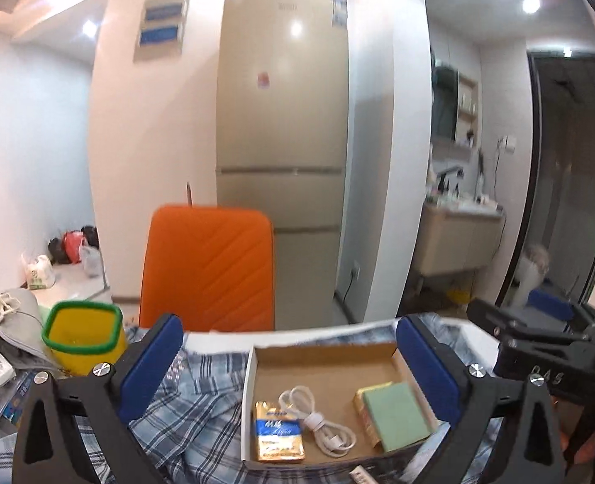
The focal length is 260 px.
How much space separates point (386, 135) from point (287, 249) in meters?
0.722

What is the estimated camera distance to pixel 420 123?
3.455ft

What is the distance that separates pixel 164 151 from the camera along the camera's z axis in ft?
4.122

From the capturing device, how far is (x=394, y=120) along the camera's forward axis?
102.8 centimetres

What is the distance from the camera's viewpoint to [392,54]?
91.6 cm

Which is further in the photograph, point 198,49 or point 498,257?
point 498,257

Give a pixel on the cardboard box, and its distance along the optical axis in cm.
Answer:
[322,350], 36.0 cm

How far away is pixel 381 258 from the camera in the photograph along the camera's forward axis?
4.193ft

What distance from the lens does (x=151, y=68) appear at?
104.4 centimetres

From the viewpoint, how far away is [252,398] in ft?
0.960

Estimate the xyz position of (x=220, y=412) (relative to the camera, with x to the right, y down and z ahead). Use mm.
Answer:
(-100, 227, 274)

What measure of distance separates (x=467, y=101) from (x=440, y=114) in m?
0.363

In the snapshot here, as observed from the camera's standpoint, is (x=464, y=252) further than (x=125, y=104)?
Yes

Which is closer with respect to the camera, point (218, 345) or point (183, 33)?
point (218, 345)

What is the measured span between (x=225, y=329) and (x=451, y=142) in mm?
1859

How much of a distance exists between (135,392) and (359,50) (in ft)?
5.614

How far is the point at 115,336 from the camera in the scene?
0.269 m

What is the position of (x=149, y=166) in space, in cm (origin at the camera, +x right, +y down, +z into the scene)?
(-85.9, -44.3, 126.5)
